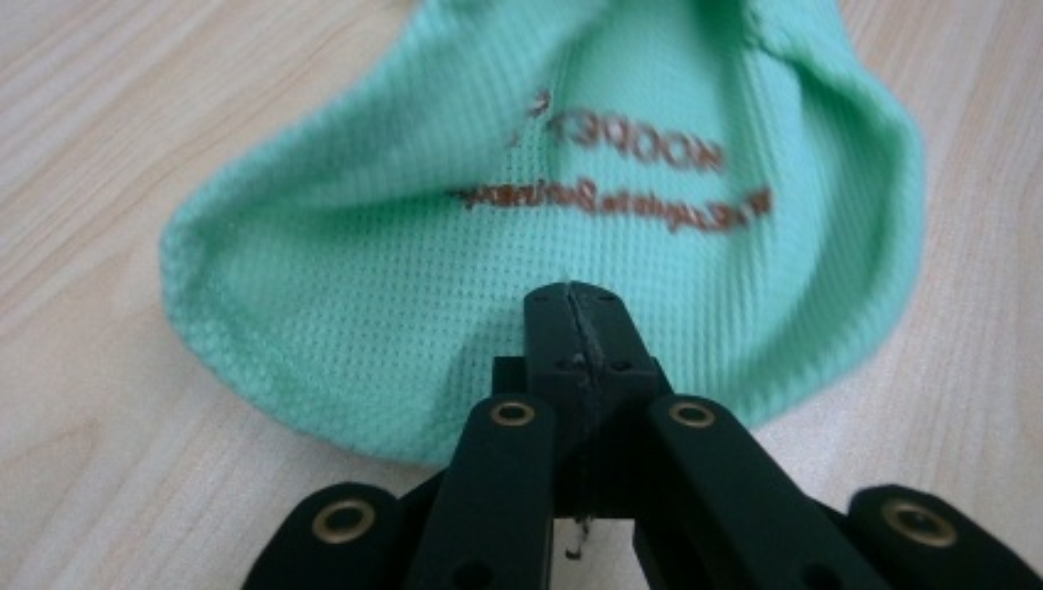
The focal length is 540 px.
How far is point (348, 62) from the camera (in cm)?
13.8
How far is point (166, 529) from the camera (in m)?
0.101
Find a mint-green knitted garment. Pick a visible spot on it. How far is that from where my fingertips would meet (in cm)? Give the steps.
Where the fingertips would meet: at (567, 330), depth ≈ 11.4 cm
Mint-green knitted garment: at (653, 148), depth ≈ 11.5 cm
Forward = object depth − fingertip depth = 11.5 − 11.4 = 0.1 cm
Right of the fingertips ≈ 1.9 cm
Down from the fingertips ≈ -3.9 cm
Straight-line distance = √(forward² + right² + down²) = √(0.1² + 1.9² + (-3.9)²) = 4.3 cm
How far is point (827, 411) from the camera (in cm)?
11.4
